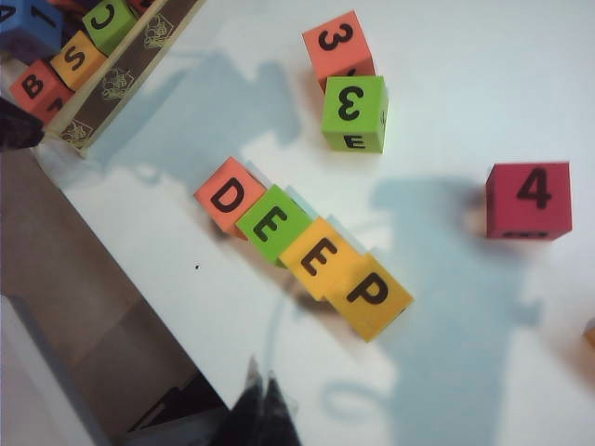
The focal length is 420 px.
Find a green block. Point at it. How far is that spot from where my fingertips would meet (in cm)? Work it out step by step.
Where the fingertips would meet: at (263, 386), depth ≈ 9.6 cm
Green block: at (356, 99), depth ≈ 36.3 cm
Ahead = object depth - fingertip depth = 36.3 - 9.6 = 26.7 cm
Right of the fingertips ≈ 5.5 cm
Down from the fingertips ≈ -14.2 cm
Total distance = sqrt(ahead^2 + right^2 + down^2) = sqrt(26.7^2 + 5.5^2 + (-14.2)^2) = 30.7 cm
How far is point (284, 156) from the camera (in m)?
0.43
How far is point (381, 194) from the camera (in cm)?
39.4
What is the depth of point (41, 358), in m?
0.46
